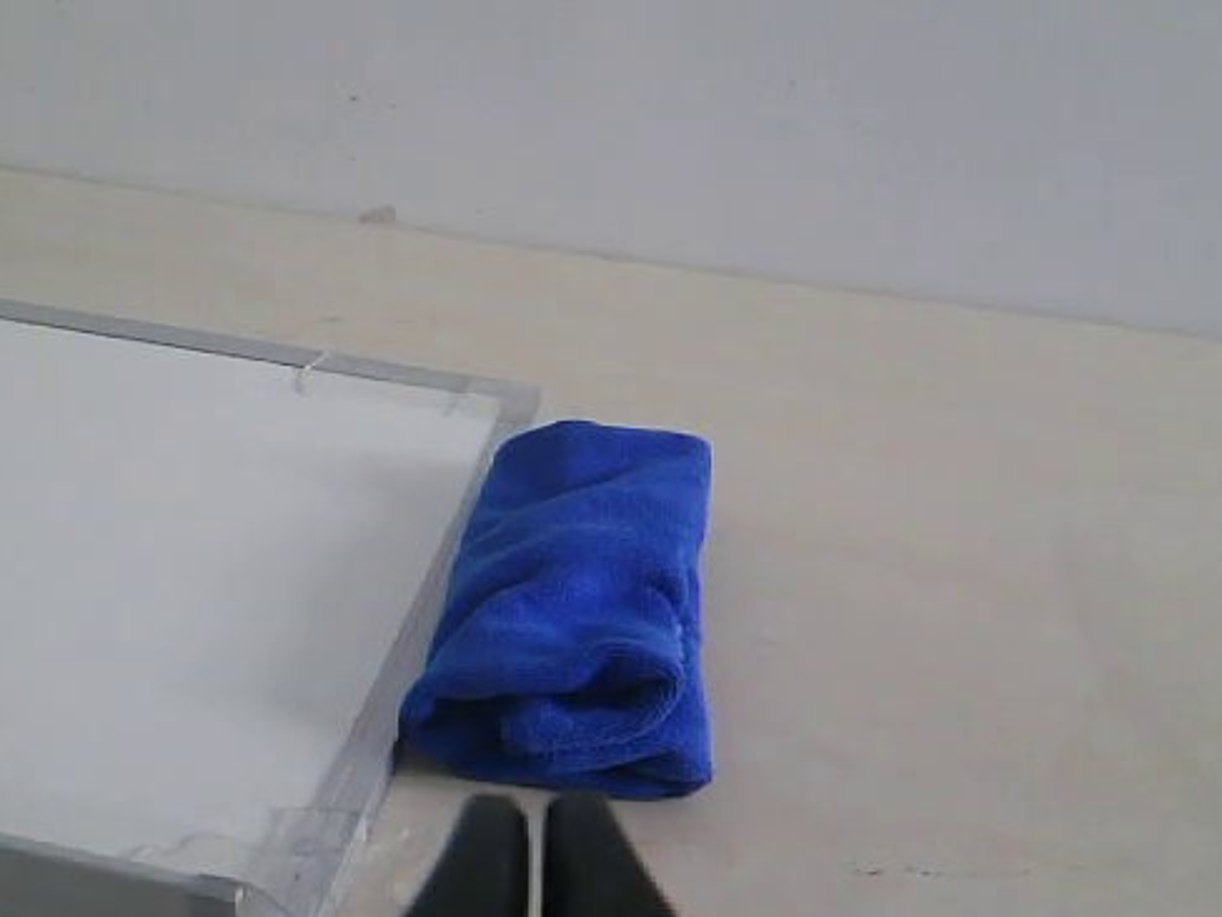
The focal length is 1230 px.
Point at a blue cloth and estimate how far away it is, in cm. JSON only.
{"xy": [582, 602], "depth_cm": 37.2}
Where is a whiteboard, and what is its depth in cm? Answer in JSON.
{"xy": [31, 552], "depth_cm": 42.3}
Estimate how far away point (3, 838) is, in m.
0.29
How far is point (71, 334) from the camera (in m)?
0.55
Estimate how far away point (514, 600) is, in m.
0.37
